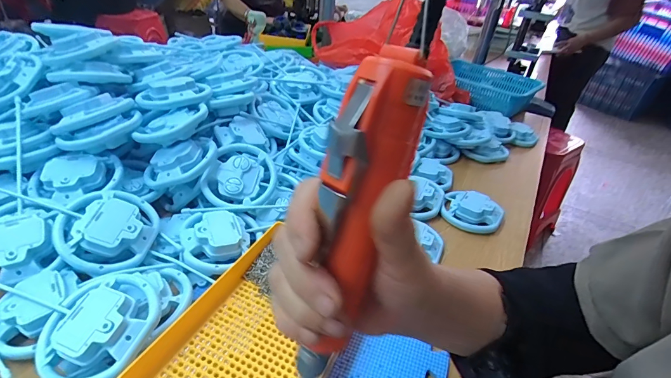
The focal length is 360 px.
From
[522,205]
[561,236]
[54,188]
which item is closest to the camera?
[54,188]

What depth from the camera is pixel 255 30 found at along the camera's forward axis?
53.29 inches

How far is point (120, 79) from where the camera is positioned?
22.05 inches

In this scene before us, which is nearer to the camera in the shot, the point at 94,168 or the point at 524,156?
the point at 94,168

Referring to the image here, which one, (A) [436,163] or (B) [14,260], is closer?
(B) [14,260]

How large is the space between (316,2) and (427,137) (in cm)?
132.7

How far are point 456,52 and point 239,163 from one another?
1216mm

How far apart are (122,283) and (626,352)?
0.451 meters

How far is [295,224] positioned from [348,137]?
0.165 feet

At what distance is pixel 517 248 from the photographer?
1.860ft

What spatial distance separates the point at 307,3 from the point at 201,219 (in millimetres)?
1600

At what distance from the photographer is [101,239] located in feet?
1.297

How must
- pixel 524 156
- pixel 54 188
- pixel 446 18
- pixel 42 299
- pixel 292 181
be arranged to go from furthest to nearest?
pixel 446 18
pixel 524 156
pixel 292 181
pixel 54 188
pixel 42 299

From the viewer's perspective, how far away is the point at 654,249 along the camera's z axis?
0.866ft

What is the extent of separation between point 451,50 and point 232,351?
1406 millimetres

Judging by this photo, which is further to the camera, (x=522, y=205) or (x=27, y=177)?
(x=522, y=205)

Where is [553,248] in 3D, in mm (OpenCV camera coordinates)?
(1203, 326, 1976)

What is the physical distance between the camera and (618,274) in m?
0.281

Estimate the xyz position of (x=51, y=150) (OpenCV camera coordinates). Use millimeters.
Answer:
(-367, -50, 464)

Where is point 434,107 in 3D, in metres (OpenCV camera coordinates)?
(0.227, -0.186, 0.821)

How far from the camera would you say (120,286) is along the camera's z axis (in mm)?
363

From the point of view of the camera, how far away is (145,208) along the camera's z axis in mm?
457

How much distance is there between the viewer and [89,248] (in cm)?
39.8
